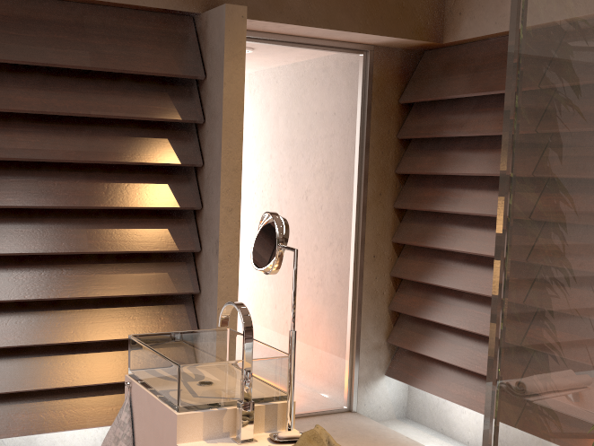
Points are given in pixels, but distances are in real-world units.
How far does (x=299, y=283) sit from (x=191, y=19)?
4.81 ft

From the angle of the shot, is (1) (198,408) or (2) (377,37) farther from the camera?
(2) (377,37)

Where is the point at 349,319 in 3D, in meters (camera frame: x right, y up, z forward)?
(0.29, -0.53, 4.40)

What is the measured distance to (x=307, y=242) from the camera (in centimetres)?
423

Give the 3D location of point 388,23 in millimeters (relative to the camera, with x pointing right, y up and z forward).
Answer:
(452, 987, 4045)

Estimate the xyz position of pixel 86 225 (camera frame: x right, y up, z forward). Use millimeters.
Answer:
(-890, -11, 3317)

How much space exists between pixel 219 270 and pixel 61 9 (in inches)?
50.1

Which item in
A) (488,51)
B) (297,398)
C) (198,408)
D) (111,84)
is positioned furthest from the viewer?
(297,398)

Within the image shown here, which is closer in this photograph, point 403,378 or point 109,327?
point 109,327

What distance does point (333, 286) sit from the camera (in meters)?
4.33

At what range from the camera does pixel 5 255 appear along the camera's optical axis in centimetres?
319

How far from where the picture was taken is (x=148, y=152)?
3.40m

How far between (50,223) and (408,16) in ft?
6.80

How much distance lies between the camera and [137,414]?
2265 mm

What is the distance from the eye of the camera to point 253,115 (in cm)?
401

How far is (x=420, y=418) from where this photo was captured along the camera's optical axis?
451 cm

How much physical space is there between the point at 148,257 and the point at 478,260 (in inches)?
63.9

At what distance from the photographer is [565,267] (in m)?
0.94

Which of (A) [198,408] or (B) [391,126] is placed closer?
(A) [198,408]

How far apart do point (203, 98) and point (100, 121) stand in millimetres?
466

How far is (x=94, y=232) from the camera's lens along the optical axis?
10.9 ft

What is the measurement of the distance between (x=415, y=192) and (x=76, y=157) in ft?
6.27

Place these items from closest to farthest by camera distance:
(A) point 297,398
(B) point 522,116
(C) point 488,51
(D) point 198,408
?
1. (B) point 522,116
2. (D) point 198,408
3. (C) point 488,51
4. (A) point 297,398
